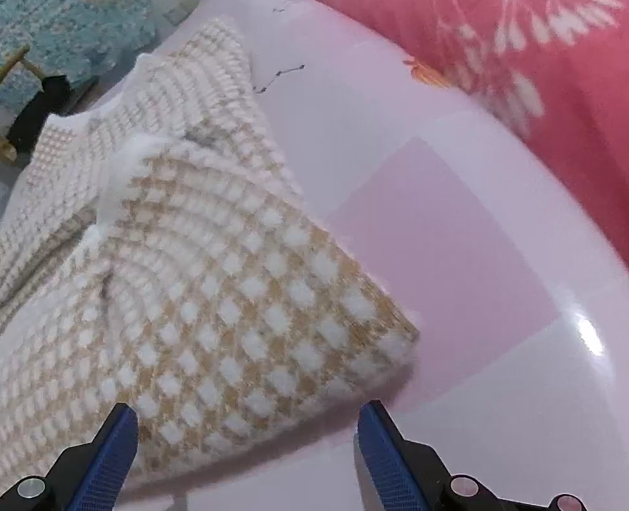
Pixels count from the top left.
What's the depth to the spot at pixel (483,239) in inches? About 6.0 inches.
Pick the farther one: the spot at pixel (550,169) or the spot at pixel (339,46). The spot at pixel (339,46) is more distant.
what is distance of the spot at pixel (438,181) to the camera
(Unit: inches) Roughly 6.9 inches.
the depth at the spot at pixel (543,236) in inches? About 5.6 inches from the camera.
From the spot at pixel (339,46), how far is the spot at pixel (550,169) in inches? I'd say 7.4 inches.
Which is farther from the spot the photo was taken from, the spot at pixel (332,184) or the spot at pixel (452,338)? The spot at pixel (332,184) lies farther out.
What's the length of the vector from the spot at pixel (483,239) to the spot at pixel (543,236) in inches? Straight line: 1.1 inches.
